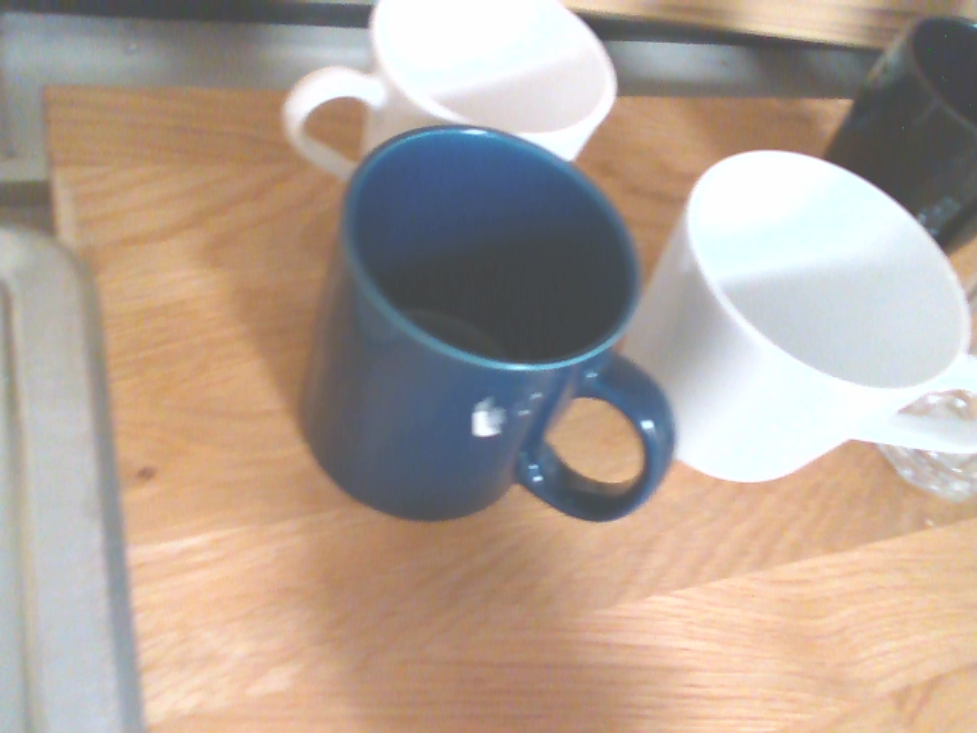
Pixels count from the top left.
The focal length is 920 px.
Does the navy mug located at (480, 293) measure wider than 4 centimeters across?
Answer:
Yes.
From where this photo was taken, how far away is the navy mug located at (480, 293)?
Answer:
I'd say 337 millimeters.
